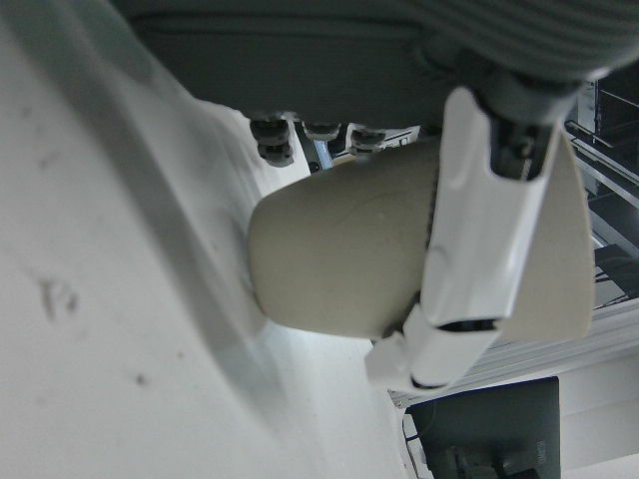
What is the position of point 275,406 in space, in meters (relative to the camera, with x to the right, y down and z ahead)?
(-0.015, 0.057, 0.155)

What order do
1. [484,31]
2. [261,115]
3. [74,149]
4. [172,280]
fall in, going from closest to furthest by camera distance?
[484,31]
[74,149]
[172,280]
[261,115]

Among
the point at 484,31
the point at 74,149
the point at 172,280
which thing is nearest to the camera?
the point at 484,31

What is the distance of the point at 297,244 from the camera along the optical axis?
13.7 centimetres

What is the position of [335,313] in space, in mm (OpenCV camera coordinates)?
(4, 23, 138)

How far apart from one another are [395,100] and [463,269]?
3.6 centimetres

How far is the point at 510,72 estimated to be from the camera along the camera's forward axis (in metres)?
0.068

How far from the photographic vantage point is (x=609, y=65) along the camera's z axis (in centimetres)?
6.2

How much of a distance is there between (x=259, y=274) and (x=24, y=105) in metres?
0.089

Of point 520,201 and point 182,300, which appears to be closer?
point 520,201

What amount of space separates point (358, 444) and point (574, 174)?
0.248 metres

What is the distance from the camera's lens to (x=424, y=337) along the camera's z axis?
10.5cm

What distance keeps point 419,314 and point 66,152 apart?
79 mm

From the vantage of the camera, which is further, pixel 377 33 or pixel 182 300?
pixel 182 300

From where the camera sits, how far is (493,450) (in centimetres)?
110.7

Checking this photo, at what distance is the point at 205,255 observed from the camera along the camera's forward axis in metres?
0.134

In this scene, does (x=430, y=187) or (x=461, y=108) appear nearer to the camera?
(x=461, y=108)

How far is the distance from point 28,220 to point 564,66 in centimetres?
7.9

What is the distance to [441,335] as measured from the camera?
0.330 feet

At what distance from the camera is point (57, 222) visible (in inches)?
2.93

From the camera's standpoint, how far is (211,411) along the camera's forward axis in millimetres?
108

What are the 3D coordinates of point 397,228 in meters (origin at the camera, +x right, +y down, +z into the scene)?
(0.020, -0.002, 0.119)

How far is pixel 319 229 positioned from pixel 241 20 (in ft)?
0.220
